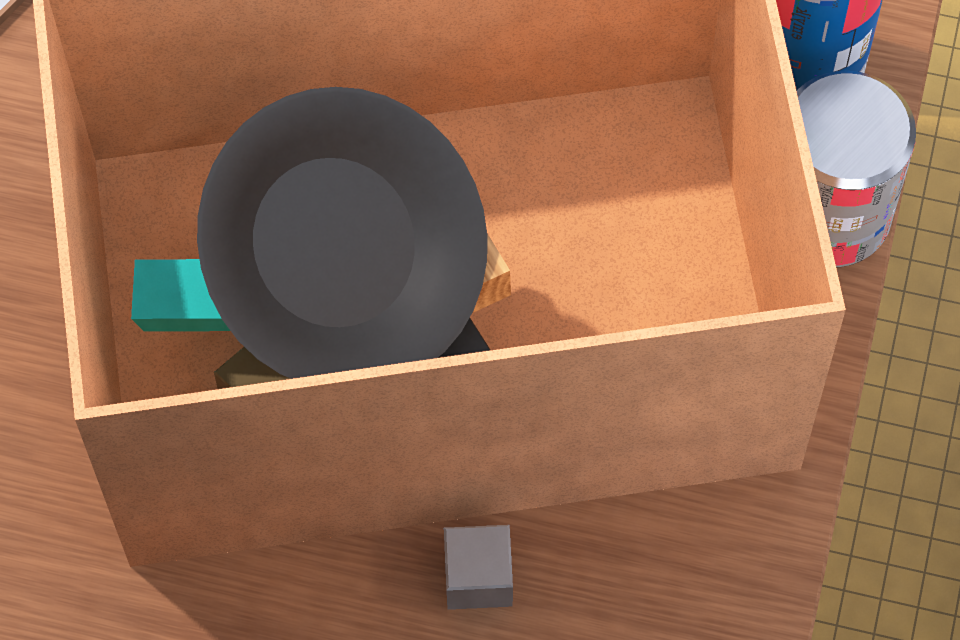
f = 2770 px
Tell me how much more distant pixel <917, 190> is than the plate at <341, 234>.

0.97 m

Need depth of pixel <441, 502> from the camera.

1.52 m

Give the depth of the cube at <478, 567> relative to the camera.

1.50 m

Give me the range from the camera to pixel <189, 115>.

1.61 m

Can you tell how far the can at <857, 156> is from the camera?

1.52 m

